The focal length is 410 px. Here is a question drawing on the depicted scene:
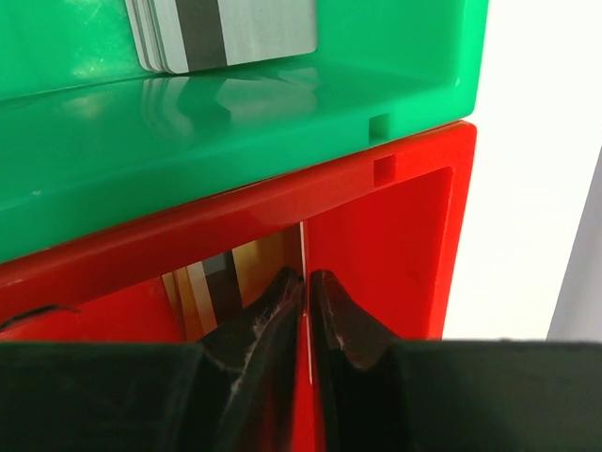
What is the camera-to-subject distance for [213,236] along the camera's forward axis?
8.0cm

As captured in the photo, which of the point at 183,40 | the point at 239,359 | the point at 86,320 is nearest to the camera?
the point at 239,359

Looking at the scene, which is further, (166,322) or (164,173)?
(166,322)

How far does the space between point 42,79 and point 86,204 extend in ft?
0.254

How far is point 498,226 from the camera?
11.83 inches

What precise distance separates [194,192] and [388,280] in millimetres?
91

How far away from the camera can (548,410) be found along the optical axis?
3.0 centimetres

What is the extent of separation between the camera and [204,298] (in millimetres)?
166

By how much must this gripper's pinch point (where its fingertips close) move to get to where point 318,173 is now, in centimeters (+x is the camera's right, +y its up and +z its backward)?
(0.2, 2.9, 6.1)

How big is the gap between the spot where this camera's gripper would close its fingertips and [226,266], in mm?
36

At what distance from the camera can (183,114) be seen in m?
0.094

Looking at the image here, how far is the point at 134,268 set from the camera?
74 millimetres

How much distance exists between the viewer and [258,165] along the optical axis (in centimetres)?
8.1

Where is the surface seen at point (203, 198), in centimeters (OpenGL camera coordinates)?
(-1.9, 0.5, -7.9)

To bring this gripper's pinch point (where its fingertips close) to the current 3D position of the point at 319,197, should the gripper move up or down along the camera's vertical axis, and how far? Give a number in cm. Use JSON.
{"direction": "up", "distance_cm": 2.4}

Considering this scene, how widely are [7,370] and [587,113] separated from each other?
37.8 cm

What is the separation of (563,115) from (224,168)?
0.988 ft

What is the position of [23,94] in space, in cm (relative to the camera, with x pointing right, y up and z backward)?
(-8.1, 3.8, -11.8)

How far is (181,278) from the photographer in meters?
0.162

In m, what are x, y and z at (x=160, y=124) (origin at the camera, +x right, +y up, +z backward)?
(-0.030, 0.022, -0.088)

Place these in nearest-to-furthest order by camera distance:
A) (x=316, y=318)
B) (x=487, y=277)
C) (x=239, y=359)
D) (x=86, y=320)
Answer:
(x=239, y=359) < (x=316, y=318) < (x=86, y=320) < (x=487, y=277)

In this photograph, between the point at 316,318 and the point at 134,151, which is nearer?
the point at 134,151

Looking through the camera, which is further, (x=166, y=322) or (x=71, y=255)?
(x=166, y=322)

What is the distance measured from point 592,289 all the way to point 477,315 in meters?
0.176

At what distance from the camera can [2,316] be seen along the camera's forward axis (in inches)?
2.55

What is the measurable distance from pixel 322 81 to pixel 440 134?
1.44 inches

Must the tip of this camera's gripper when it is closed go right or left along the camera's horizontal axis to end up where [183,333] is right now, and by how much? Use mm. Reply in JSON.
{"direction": "left", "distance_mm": 52}
